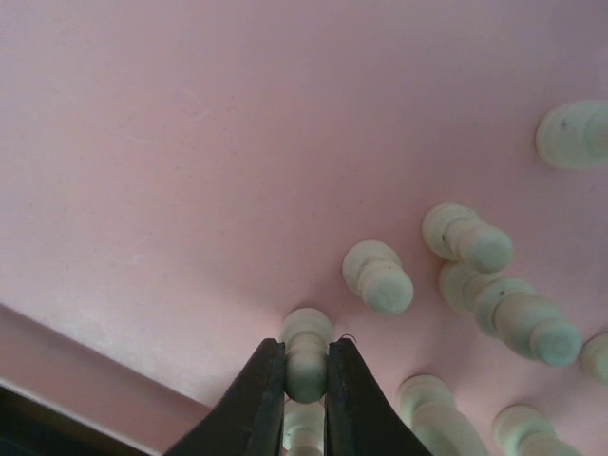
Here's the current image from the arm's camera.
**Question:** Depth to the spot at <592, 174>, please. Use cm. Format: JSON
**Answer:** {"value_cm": 10.5}

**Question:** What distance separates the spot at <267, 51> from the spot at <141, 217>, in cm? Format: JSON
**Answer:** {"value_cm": 5.7}

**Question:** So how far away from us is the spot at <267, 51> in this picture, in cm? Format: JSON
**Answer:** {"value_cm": 9.8}

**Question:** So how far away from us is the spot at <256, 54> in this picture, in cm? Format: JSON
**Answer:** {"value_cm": 9.8}

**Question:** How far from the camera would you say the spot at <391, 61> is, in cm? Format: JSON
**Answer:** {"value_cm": 9.9}

